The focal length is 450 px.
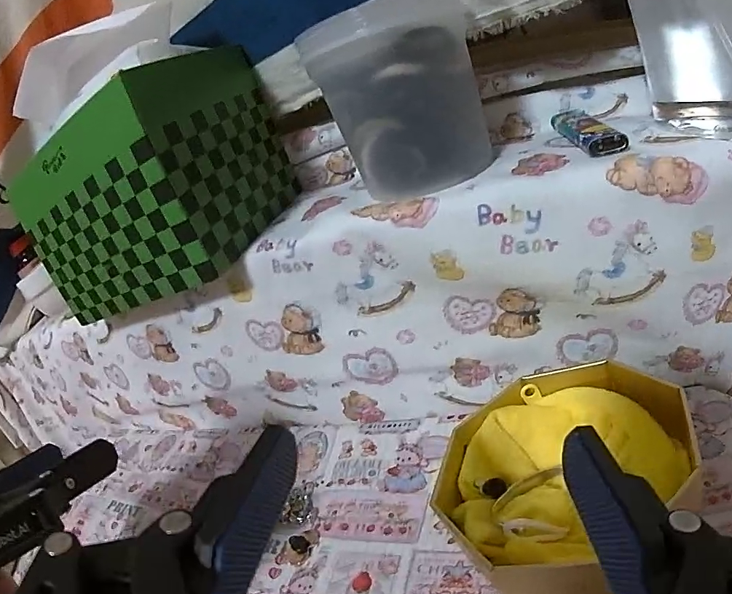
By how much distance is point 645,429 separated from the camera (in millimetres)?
168

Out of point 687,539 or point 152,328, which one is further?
point 152,328

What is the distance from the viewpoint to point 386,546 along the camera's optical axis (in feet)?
0.698

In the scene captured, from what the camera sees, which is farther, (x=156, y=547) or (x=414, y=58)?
(x=414, y=58)

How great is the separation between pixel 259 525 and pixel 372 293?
6.88 inches

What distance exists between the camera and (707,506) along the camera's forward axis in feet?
0.492

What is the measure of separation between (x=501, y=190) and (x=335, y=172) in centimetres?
16.4

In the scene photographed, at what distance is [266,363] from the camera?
30.1 centimetres

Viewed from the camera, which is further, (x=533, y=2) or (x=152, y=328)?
(x=152, y=328)

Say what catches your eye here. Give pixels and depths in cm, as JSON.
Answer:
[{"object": "box", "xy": [546, 584], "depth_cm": 13.2}, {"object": "lighter", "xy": [591, 133], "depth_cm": 19.3}, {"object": "frosted plastic container", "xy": [398, 104], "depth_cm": 20.8}]

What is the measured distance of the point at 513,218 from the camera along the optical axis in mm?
198

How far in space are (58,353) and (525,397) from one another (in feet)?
1.495

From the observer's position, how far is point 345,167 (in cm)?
32.7

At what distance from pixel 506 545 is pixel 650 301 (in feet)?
0.454

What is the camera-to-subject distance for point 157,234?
239 millimetres

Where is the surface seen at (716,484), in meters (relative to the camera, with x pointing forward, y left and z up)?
(0.157, -0.172, -0.094)

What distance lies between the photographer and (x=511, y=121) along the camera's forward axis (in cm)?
27.1

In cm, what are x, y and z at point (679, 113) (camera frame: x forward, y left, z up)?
(18.8, -16.9, 10.6)
